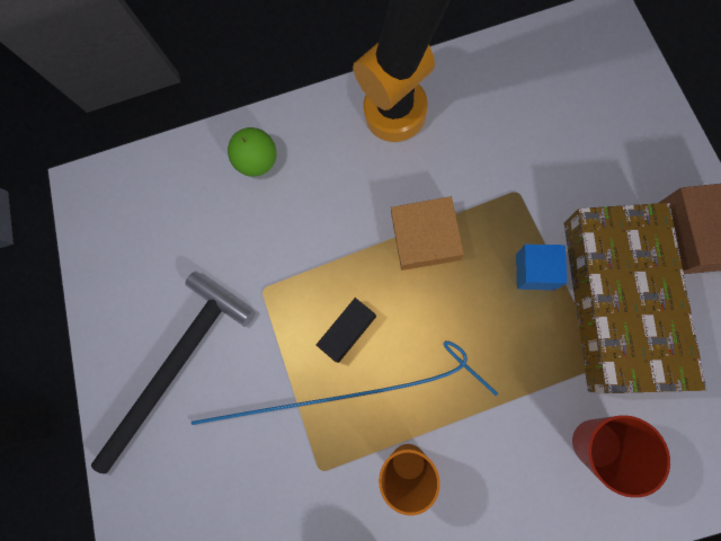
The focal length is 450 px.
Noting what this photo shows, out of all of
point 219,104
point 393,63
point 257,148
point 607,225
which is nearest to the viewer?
point 393,63

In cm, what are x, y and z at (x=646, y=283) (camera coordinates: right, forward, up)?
(35.6, 56.3, -1.6)

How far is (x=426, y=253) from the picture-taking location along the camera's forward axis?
2.041 ft

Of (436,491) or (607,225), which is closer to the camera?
(436,491)

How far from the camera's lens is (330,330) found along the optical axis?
1.998 ft

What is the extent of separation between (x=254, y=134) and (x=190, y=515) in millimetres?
537

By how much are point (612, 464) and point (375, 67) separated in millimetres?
581

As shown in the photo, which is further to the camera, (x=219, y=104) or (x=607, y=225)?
(x=219, y=104)

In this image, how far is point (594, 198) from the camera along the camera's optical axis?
653 millimetres

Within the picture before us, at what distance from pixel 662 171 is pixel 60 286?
1847 millimetres

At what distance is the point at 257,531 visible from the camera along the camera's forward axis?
23.55 inches

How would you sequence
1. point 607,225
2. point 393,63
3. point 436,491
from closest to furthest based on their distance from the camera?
point 436,491, point 393,63, point 607,225

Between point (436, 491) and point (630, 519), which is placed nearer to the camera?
point (436, 491)

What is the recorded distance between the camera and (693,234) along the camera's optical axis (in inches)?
22.30

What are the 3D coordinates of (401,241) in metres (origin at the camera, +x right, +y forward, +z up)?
(0.057, 0.629, 0.040)

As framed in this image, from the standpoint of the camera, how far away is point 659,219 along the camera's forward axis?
0.58 m

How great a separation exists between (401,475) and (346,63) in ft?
5.17

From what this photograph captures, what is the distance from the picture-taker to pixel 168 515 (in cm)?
61.4

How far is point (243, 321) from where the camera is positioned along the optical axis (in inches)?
25.12

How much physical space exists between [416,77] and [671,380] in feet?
1.60

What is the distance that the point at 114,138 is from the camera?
5.822 ft

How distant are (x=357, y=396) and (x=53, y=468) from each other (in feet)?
4.74

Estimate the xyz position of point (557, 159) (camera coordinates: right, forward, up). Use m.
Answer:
(0.293, 0.672, 0.165)
